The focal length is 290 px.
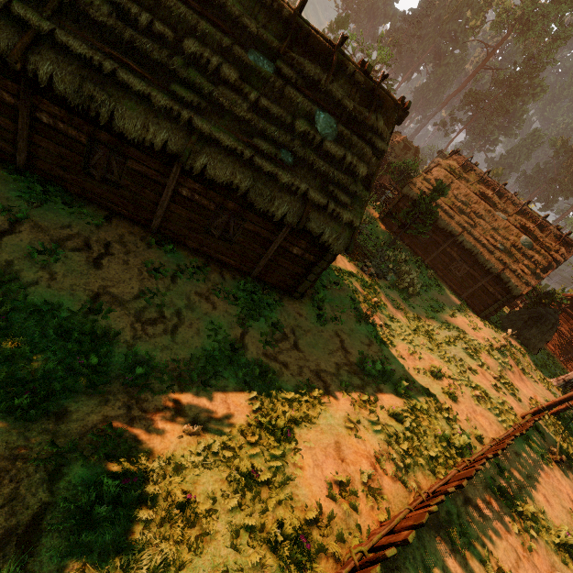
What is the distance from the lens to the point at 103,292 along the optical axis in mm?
7784

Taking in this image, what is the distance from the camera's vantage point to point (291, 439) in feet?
21.8

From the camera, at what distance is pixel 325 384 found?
909cm

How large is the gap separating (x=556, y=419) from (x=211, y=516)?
17423 mm

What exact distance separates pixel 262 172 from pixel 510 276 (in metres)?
21.3

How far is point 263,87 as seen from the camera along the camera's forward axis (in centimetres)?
928

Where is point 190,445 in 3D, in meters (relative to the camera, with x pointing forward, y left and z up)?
(5.73, 1.87, -3.08)

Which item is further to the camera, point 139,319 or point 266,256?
point 266,256

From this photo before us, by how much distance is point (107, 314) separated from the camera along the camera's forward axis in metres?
7.43

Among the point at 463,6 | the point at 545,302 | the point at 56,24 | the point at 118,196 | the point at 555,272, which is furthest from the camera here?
the point at 555,272

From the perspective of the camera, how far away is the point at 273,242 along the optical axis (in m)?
10.9

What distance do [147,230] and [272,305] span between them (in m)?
5.25

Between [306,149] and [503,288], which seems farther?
[503,288]

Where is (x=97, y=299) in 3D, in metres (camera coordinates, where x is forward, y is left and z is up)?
(7.56, 4.85, -0.33)

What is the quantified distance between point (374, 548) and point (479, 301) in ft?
76.7

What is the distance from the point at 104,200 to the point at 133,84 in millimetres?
3744

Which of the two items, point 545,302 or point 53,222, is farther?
point 545,302

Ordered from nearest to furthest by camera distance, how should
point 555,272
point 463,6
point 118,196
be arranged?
point 118,196 < point 463,6 < point 555,272

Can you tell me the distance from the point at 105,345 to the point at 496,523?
10680 millimetres

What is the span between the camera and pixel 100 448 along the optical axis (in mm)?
4896

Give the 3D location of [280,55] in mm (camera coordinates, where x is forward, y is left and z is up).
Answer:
(9520, 205, 7526)

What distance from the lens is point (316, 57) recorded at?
10.1 meters

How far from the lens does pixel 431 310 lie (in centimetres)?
1977
